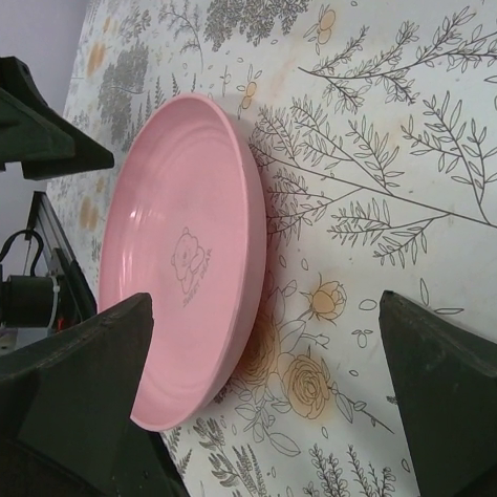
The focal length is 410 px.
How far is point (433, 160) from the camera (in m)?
0.145
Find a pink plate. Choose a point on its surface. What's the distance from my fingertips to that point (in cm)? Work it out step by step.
Where the fingertips would meet: at (266, 303), depth ≈ 14.9 cm
Pink plate: at (184, 235), depth ≈ 27.3 cm
Ahead = object depth - fingertip depth = 27.3 - 14.9 = 12.4 cm
Right of the fingertips ≈ -5.5 cm
Down from the fingertips ≈ -2.9 cm
Distance = √(ahead² + right² + down²) = √(12.4² + (-5.5)² + (-2.9)²) = 13.9 cm
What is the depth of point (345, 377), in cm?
16.4
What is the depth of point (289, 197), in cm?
20.3
